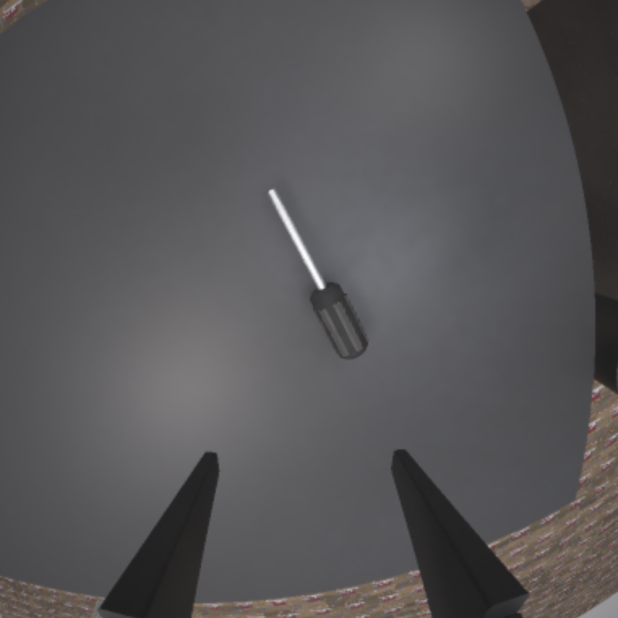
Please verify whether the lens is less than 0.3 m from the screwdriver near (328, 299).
yep
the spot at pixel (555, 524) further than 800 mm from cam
yep
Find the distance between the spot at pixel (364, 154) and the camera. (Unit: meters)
0.215 m
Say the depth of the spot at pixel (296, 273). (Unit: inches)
9.2 in
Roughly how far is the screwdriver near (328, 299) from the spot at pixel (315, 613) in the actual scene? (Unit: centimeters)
226.3 cm
